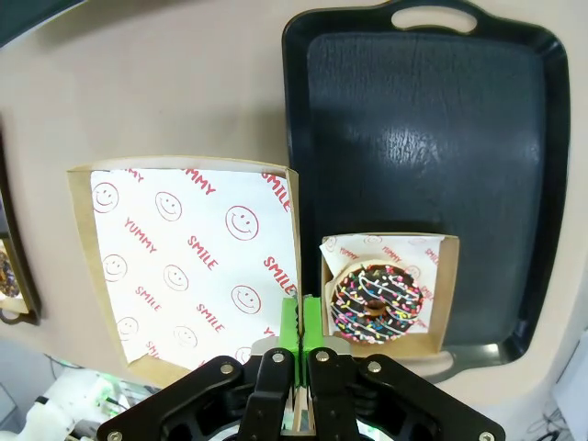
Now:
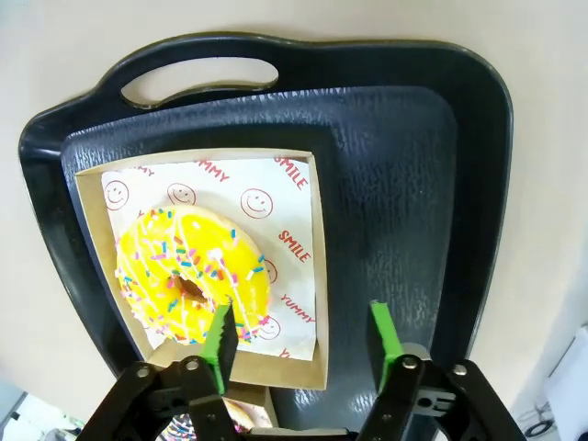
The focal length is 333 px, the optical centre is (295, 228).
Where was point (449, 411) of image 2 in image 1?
on the gripper
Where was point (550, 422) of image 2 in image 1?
[557, 432]
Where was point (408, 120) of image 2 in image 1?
[520, 61]
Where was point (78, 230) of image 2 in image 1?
[303, 107]
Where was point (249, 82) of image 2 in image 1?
[455, 29]
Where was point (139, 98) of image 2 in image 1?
[392, 22]
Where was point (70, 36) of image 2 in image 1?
out of view
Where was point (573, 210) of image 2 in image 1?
out of view
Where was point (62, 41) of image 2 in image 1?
out of view
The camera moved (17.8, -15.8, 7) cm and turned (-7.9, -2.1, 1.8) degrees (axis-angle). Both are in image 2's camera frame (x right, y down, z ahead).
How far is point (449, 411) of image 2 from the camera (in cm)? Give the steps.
Match in image 1: it moves with the camera, so can't triangulate
Depth: about 8.6 cm
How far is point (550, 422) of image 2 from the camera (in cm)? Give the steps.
Match in image 1: (557, 432)
Lens distortion: too large to triangulate
Depth: about 142.7 cm
